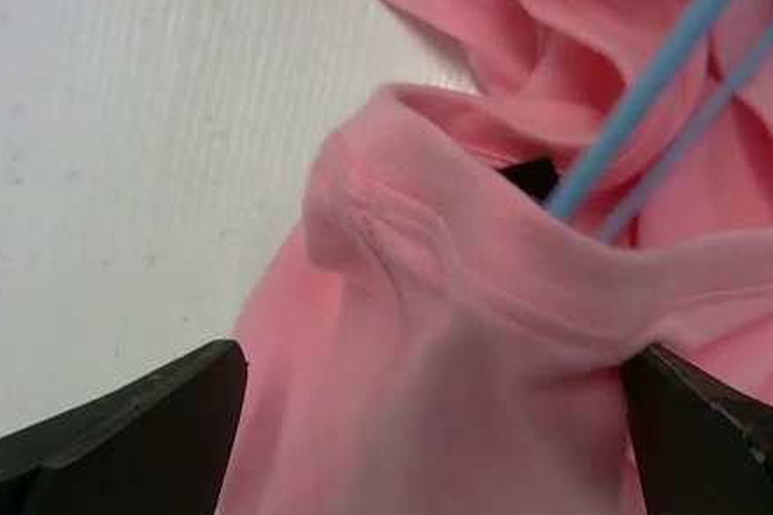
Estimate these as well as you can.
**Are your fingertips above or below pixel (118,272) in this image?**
below

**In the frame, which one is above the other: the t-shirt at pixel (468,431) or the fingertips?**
the fingertips

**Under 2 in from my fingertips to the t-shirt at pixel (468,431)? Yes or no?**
yes

